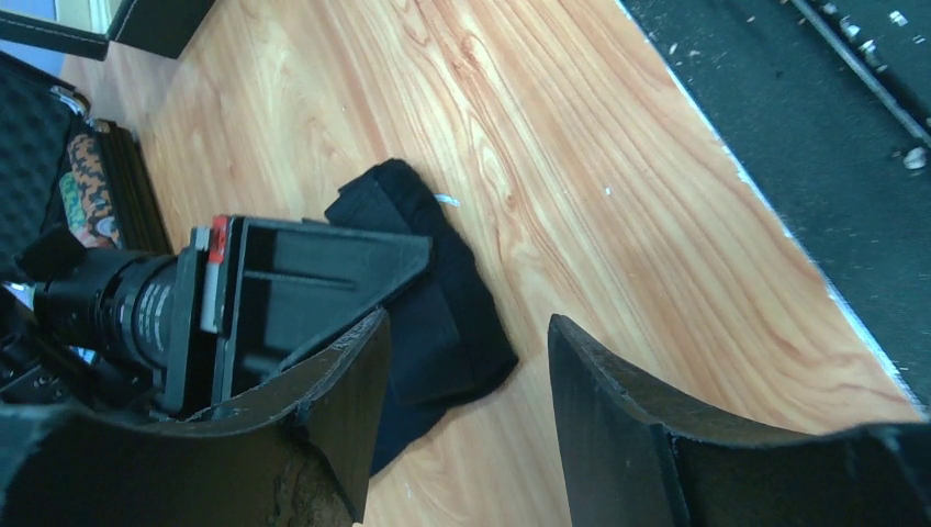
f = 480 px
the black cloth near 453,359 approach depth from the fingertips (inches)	0.4
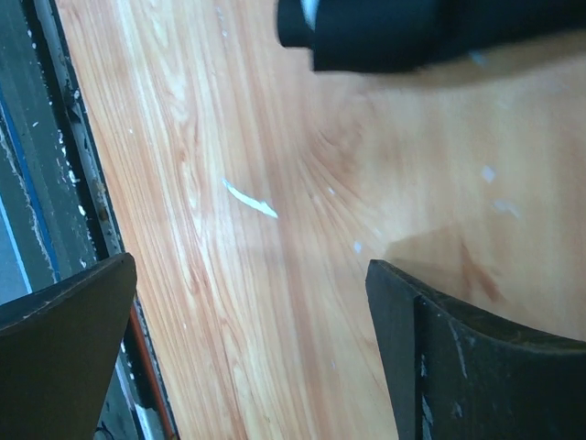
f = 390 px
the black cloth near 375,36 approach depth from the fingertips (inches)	0.9
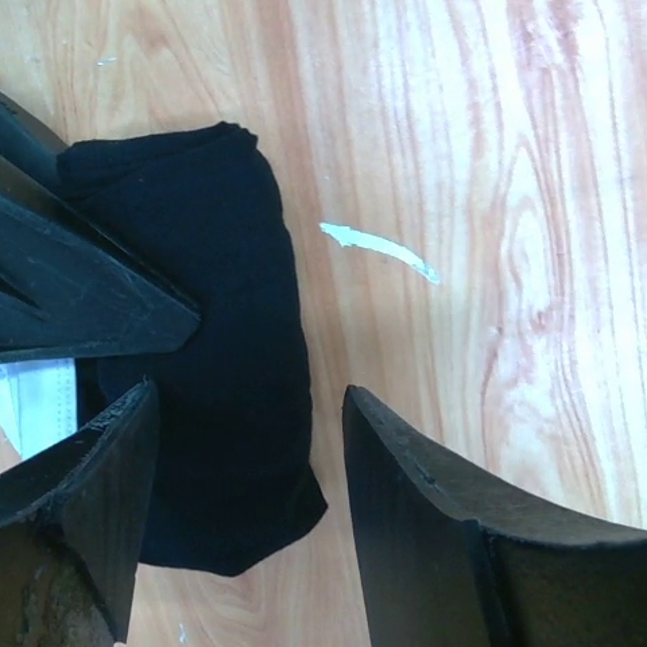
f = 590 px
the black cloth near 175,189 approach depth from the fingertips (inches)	1.3
